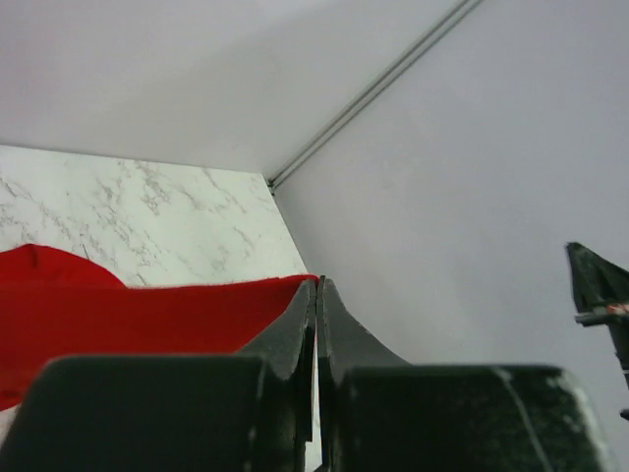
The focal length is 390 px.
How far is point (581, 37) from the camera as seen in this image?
2.311 feet

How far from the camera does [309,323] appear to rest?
0.10 meters

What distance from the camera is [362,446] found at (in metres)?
0.03

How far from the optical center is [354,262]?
1.01 m

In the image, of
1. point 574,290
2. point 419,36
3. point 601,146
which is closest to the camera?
point 574,290

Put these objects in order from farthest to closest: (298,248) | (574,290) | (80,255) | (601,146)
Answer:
(298,248), (601,146), (80,255), (574,290)

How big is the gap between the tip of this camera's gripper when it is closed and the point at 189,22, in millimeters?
577

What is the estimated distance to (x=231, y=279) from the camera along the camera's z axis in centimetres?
81.7

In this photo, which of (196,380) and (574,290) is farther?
(574,290)

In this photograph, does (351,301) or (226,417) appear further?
(351,301)

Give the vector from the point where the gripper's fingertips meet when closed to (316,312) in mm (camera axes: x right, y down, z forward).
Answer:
(1, 2, -40)

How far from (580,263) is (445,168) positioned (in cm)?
43.6

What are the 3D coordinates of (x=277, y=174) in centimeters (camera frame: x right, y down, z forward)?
(-12.4, -18.5, 113.0)

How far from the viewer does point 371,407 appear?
31 mm

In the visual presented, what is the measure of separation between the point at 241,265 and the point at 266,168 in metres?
0.34

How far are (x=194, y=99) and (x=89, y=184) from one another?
0.803ft

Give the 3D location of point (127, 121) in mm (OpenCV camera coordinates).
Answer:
(-352, -212, 697)

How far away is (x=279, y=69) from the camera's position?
0.75 metres

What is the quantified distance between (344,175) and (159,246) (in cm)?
49.8

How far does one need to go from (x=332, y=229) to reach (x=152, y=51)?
0.60 metres

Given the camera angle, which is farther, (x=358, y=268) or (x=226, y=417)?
(x=358, y=268)

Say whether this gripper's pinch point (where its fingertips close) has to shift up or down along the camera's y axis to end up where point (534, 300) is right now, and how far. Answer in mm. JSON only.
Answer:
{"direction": "down", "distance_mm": 108}

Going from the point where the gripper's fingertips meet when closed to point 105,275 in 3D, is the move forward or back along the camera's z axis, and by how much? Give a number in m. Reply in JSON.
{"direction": "forward", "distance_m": 0.472}

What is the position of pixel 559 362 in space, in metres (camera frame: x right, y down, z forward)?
(0.471, 0.245, 0.748)

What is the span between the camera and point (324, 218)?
105.6 cm

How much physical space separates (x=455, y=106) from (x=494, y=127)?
99 millimetres

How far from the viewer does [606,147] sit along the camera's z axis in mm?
690
